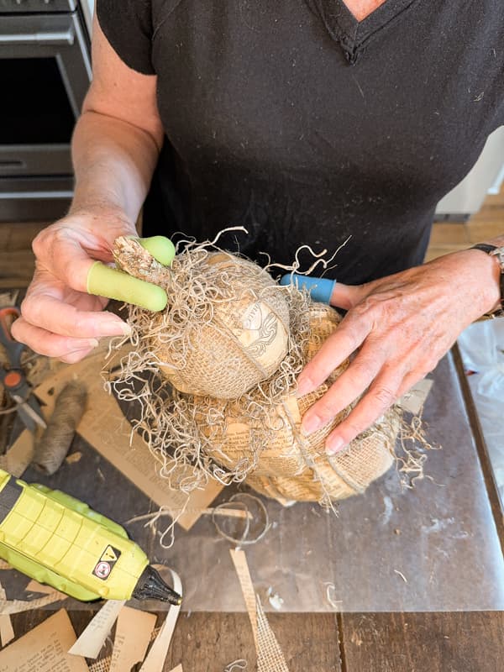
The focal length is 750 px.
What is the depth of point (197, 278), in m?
0.602
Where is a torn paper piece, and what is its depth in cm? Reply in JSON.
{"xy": [123, 440], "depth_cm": 83.6}
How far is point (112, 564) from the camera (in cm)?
68.8
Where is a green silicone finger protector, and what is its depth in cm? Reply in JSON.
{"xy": [125, 287], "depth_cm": 57.5}
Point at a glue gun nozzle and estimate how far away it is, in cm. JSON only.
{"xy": [154, 588], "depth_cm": 70.5}
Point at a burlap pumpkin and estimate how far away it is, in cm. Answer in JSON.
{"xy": [304, 453], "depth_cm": 68.8}
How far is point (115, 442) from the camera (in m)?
0.833
